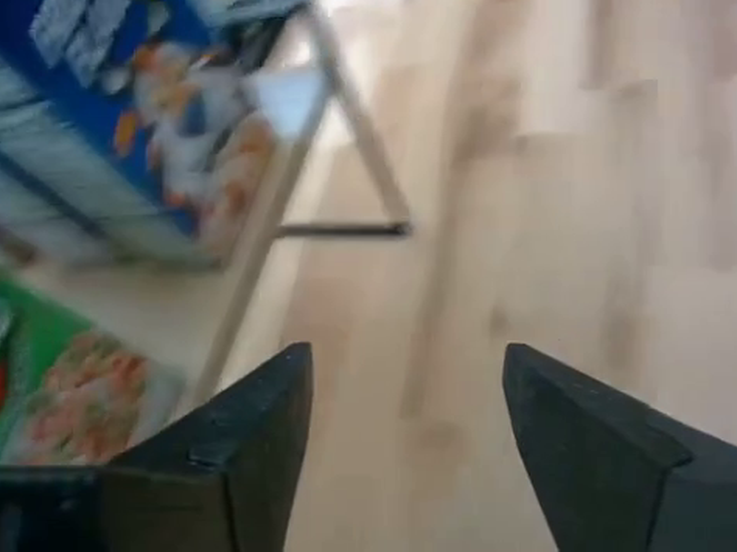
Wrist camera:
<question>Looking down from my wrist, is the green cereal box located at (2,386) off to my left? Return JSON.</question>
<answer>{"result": true}</answer>
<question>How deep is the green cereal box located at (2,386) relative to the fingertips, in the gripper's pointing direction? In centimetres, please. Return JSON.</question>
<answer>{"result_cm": 1.2}</answer>
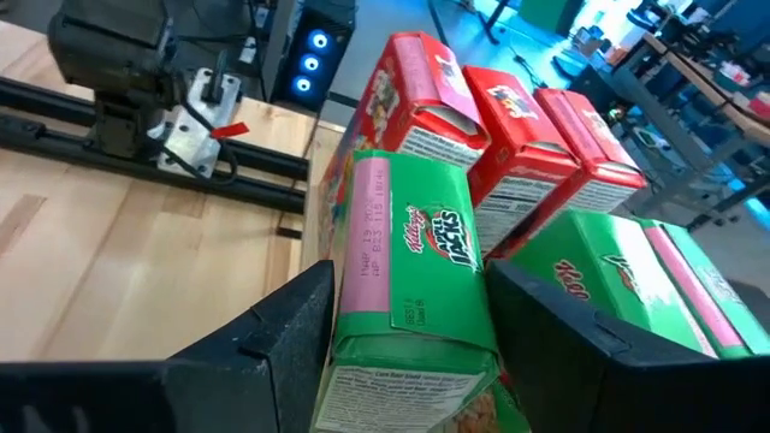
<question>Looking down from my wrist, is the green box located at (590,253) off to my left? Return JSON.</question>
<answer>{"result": false}</answer>
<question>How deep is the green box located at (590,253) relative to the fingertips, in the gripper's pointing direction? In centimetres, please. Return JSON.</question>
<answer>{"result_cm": 3.7}</answer>
